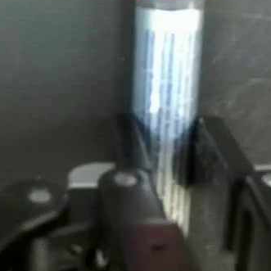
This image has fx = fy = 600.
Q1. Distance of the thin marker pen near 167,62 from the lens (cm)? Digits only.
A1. 15.9

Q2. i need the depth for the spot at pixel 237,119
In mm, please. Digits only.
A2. 187

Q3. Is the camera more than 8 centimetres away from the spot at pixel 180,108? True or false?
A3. true

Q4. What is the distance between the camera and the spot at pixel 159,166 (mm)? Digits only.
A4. 171

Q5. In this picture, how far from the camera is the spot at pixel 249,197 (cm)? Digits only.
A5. 13.0

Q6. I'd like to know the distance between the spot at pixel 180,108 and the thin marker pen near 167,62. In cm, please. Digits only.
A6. 1.4

